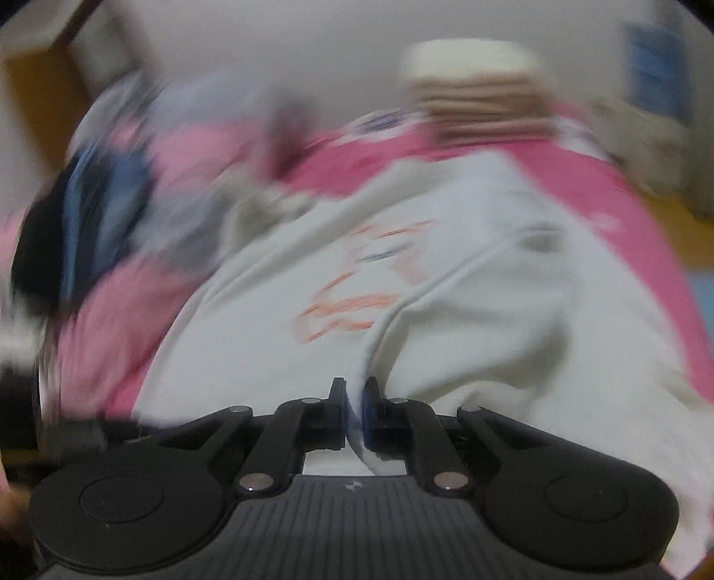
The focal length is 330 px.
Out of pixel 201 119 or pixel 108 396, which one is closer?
pixel 108 396

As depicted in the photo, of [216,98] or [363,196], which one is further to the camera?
[216,98]

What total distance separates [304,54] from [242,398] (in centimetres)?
149.1

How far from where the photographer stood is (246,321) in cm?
33.5

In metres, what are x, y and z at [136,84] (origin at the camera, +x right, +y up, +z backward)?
(-0.505, 0.516, -0.510)

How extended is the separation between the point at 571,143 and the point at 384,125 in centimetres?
39.7

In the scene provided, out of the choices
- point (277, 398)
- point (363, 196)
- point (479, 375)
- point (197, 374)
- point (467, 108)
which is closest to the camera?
point (479, 375)

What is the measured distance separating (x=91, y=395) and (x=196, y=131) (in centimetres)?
46.8

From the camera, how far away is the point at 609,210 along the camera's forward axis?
263 millimetres

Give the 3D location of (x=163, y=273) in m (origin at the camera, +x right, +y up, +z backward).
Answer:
(-0.260, 0.046, -0.394)

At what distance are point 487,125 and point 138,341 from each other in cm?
61.1

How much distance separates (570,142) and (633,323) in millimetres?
368

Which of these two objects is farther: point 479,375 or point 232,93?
point 232,93

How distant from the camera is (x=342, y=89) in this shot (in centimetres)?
125.2

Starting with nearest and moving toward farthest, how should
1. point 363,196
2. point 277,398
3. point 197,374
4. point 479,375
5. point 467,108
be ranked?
point 479,375 → point 277,398 → point 197,374 → point 363,196 → point 467,108

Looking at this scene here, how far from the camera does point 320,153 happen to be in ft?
2.04

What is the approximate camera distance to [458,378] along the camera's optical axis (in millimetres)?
144

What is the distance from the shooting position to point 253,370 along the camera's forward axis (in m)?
0.29

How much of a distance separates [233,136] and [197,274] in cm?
26.9

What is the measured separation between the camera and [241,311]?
0.35 m

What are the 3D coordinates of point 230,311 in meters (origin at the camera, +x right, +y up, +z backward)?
(-0.141, -0.004, -0.357)

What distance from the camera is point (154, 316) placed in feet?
1.25

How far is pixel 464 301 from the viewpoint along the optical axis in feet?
0.55
